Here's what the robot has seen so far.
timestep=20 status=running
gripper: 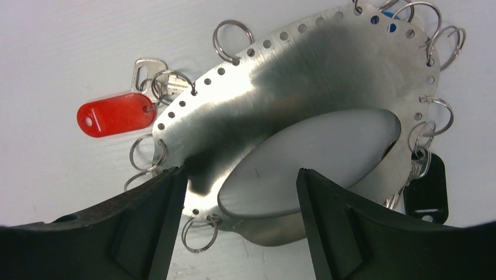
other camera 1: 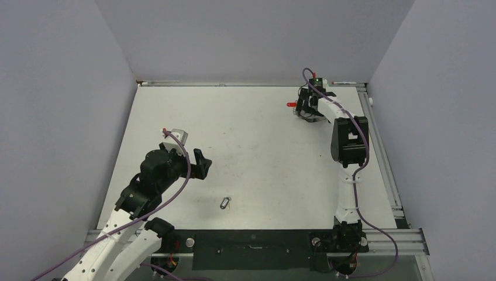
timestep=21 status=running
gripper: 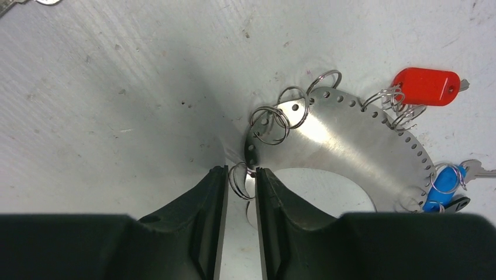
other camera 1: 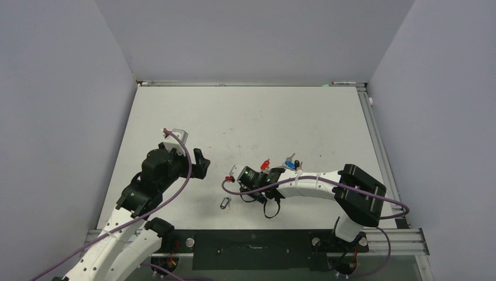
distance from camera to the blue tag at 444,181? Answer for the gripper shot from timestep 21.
20.5 centimetres.

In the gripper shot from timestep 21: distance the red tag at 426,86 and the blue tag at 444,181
9.7 centimetres.

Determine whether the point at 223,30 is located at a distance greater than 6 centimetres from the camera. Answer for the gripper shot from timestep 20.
Yep.

